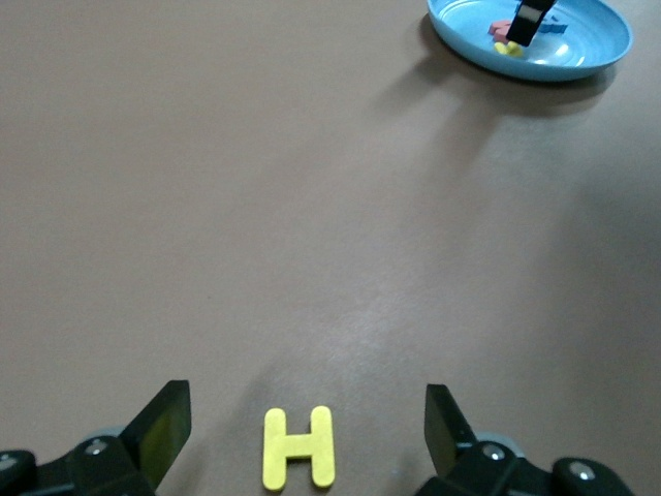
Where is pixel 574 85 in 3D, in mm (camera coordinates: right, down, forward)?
(223, -155, 367)

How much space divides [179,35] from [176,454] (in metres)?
0.367

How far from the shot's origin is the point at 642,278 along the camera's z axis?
0.244 metres

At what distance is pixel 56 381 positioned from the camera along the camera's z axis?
18.4 centimetres

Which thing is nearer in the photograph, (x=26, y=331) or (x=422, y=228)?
(x=26, y=331)

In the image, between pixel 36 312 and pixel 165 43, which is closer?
pixel 36 312

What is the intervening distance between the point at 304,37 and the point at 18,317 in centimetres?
32.7

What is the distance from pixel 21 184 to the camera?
0.252 metres

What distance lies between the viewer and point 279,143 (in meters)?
0.292

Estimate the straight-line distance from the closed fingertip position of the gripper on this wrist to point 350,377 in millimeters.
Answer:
36

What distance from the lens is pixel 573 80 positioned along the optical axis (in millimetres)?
371

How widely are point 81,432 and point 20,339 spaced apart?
6.0cm

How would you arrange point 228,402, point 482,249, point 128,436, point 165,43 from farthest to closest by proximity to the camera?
point 165,43 > point 482,249 > point 228,402 > point 128,436

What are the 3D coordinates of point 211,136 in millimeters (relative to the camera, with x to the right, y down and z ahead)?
(-89, -84, 291)

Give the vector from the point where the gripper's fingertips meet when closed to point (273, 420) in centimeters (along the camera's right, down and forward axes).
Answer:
(-1.6, 1.1, 0.9)

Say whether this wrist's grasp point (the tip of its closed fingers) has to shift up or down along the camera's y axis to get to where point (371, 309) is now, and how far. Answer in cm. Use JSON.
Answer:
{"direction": "up", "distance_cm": 3.1}

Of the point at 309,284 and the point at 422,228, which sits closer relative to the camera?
the point at 309,284

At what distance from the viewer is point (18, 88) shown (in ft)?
1.005

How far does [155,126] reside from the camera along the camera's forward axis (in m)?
0.293

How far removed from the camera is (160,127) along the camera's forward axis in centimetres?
29.3

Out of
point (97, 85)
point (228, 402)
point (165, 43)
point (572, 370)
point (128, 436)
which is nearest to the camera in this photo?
point (128, 436)

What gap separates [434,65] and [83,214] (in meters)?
0.315

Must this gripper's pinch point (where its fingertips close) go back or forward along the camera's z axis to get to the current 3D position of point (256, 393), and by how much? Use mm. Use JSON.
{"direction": "forward", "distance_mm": 23}

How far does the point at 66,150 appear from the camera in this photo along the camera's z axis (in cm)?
27.2

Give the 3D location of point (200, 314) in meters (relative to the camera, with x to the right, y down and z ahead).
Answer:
(-0.069, 0.033, 0.209)

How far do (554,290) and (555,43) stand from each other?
0.983 ft

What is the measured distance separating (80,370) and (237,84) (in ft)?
0.804
